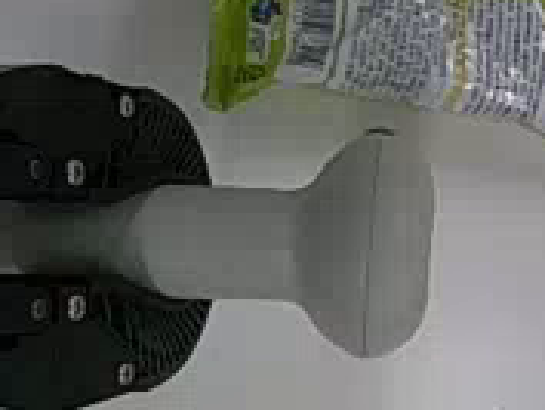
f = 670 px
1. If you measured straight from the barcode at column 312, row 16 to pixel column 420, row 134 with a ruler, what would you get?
Approx. 104 mm
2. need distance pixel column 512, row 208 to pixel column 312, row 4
Approx. 171 mm
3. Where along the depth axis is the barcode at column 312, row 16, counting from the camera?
Approx. 259 mm
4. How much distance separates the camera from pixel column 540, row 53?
Approx. 282 mm
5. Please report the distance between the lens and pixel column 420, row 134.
Approx. 337 mm
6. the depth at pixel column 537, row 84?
Approx. 283 mm
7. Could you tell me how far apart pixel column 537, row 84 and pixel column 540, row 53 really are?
Approx. 14 mm
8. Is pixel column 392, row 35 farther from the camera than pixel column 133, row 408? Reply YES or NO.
NO
